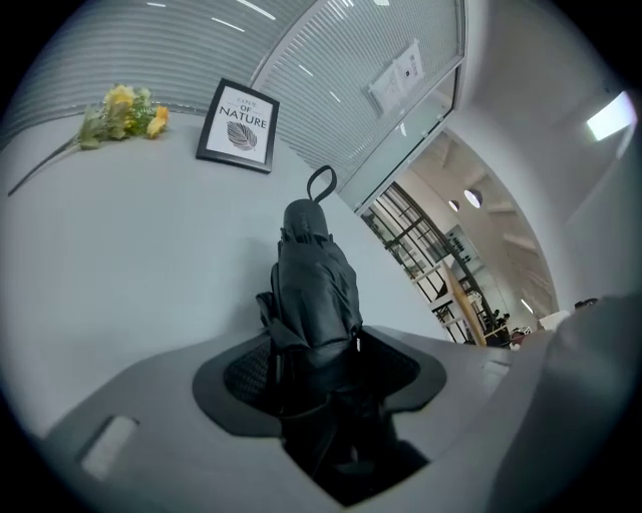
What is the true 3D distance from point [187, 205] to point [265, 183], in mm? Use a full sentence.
As the crow flies, point [187, 205] to point [265, 183] is 174 millimetres.
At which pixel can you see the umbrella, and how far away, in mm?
[312, 276], 98 millimetres
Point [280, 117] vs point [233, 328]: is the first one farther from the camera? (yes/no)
Yes.
